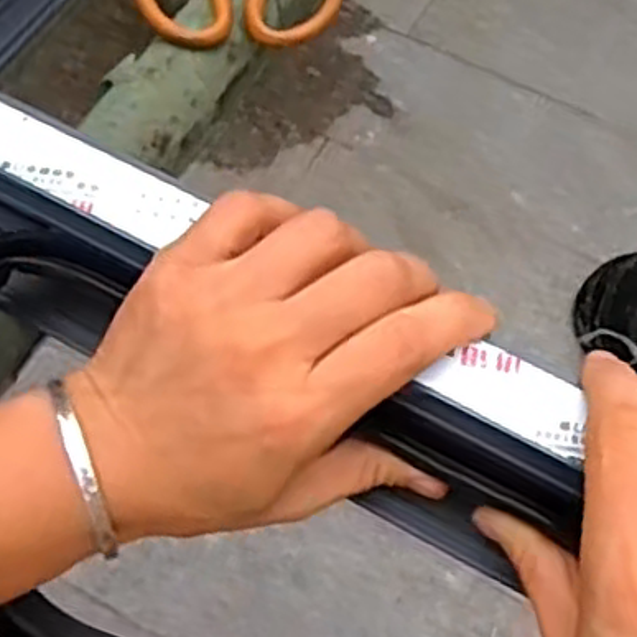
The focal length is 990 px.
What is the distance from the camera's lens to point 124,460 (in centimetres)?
31.6

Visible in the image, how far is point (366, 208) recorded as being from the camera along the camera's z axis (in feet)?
5.727

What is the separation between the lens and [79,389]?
328mm

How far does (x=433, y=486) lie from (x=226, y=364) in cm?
9.1

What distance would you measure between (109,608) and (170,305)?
1209 millimetres

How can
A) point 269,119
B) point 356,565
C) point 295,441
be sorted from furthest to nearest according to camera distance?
point 269,119, point 356,565, point 295,441

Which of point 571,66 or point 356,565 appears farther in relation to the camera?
point 571,66

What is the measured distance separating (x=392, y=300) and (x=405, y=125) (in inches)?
60.39

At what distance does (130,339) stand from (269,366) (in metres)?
0.051

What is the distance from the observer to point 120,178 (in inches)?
13.78

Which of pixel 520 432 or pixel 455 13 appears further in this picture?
pixel 455 13

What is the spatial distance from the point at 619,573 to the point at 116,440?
158 millimetres

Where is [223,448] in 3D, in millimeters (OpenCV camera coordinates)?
(-29, 40, 306)

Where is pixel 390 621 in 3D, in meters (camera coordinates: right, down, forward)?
(0.102, 0.421, 1.375)

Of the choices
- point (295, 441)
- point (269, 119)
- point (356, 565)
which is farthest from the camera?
point (269, 119)

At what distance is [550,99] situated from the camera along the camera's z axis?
1840 millimetres

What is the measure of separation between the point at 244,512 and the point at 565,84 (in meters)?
1.688

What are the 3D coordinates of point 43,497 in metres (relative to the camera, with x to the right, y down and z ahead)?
(-0.087, 0.057, 0.320)

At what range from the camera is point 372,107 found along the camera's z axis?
5.978 ft

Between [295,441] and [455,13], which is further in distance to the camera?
[455,13]

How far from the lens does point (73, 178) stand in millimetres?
352

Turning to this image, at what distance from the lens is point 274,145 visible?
175.0 centimetres

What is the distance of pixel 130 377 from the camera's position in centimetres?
31.9
